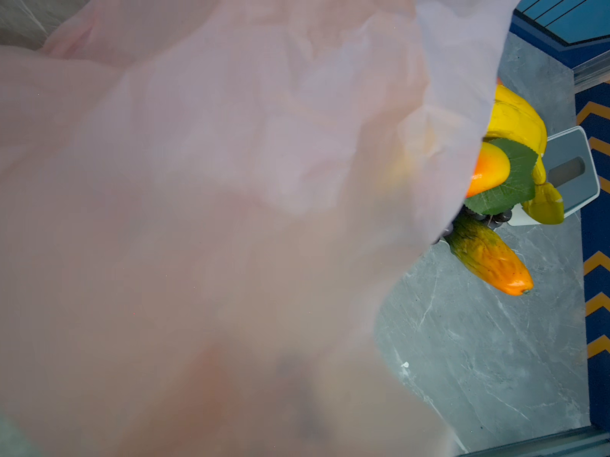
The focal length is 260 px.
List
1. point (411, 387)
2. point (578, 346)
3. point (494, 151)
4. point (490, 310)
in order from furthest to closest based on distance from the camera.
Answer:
point (578, 346)
point (490, 310)
point (411, 387)
point (494, 151)

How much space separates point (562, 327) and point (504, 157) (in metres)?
0.471

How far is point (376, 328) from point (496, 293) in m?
0.256

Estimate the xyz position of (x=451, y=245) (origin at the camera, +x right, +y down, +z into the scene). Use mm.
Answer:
(177, 19, 318)

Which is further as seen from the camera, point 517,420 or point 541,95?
point 541,95

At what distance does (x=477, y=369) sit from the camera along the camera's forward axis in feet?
1.383

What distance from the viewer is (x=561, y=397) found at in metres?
0.505

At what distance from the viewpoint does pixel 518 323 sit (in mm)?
472

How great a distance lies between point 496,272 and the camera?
0.267 metres

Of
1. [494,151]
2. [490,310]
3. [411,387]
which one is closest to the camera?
[494,151]

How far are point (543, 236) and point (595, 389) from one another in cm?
31.8

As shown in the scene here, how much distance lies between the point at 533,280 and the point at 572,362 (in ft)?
0.600

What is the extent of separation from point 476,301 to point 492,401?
0.498 feet

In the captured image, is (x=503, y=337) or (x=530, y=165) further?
(x=503, y=337)

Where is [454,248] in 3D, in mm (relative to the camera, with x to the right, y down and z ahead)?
(177, 22, 314)

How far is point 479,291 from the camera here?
17.25 inches

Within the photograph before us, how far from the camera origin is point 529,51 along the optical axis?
56.2 cm

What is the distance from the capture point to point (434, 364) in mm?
387

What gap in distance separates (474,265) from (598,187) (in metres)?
0.425

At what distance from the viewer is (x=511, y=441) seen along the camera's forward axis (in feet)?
1.445

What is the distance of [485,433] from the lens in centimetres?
41.9

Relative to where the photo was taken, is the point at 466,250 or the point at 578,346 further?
the point at 578,346

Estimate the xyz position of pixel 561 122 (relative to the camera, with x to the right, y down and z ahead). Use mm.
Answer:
(568, -221, 591)
